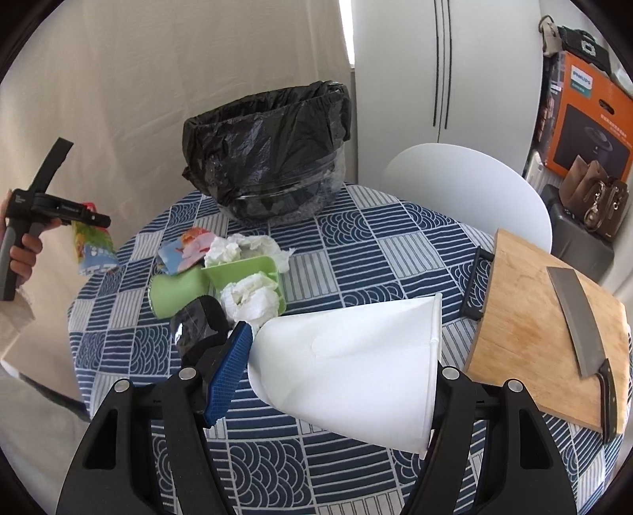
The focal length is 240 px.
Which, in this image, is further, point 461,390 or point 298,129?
point 298,129

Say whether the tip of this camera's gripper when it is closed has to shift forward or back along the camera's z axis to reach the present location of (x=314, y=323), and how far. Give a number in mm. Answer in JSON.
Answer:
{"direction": "back", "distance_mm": 23}

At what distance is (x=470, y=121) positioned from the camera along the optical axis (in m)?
0.858

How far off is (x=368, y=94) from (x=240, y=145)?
1.238 meters

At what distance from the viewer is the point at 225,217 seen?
413 millimetres

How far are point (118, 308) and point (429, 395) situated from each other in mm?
428

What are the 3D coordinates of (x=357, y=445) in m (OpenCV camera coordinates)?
(0.037, 0.161, 0.169)

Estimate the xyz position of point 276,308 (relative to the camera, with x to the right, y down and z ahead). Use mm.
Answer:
(-40, 45, 243)

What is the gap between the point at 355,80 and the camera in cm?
106.7

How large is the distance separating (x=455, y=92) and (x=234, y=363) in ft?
4.323

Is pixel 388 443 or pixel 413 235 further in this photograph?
pixel 413 235

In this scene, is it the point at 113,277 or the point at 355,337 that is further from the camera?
the point at 113,277

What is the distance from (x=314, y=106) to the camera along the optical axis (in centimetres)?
24.1

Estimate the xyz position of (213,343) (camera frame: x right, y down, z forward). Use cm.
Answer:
(-9.3, 7.3, 20.0)

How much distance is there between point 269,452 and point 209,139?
343mm

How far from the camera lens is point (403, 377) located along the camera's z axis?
0.077 meters

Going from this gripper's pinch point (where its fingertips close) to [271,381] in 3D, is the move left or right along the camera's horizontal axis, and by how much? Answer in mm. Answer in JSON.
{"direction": "left", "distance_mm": 22}

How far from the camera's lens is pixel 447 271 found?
0.933 ft

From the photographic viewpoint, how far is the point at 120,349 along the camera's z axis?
0.248 meters

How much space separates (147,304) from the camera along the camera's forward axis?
0.300 m

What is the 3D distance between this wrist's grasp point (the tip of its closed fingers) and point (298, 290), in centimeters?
16.3

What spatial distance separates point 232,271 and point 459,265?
0.288 meters

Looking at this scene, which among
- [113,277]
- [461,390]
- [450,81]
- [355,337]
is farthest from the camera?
[450,81]

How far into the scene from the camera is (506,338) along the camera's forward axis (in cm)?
19.4

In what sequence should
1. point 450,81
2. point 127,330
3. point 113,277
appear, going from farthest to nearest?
point 450,81
point 113,277
point 127,330

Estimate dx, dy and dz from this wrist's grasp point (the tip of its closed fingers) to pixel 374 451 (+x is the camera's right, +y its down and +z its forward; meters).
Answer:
(0.051, 0.129, 0.034)

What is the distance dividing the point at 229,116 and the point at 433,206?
443mm
